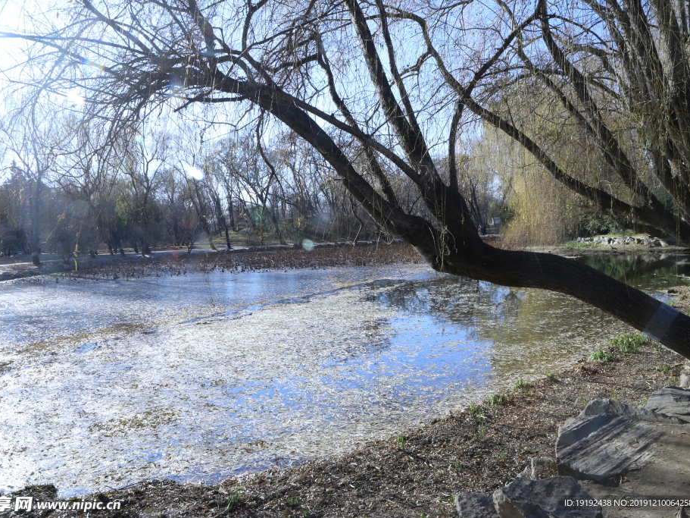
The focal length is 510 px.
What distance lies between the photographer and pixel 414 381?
530 centimetres

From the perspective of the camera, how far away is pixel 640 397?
13.5 feet

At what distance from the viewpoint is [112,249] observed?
29091 mm

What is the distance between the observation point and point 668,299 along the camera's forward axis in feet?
29.9

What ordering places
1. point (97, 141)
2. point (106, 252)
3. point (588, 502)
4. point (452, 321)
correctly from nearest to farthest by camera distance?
point (588, 502), point (97, 141), point (452, 321), point (106, 252)

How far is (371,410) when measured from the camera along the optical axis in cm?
451

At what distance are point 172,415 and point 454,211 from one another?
3.34 m

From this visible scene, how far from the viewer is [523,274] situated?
263 centimetres

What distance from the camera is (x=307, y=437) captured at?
158 inches

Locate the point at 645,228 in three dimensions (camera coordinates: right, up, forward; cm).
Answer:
(226, 23, 385)

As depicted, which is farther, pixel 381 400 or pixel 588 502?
pixel 381 400

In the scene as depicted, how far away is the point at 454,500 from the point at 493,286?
33.5 ft

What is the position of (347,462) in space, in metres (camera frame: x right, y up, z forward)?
(0.02, -1.34, 3.37)

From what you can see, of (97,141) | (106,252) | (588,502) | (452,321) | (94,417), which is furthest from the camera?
(106,252)

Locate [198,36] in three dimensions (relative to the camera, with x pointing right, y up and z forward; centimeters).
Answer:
(-72, 110, 255)

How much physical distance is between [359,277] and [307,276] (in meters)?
1.91

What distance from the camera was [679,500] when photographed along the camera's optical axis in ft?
7.31

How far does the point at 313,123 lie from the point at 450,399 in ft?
10.0

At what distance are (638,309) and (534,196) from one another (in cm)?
755

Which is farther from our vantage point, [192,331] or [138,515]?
[192,331]

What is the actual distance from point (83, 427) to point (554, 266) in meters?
4.04

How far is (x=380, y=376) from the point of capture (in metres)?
5.51

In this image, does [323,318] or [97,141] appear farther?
[323,318]
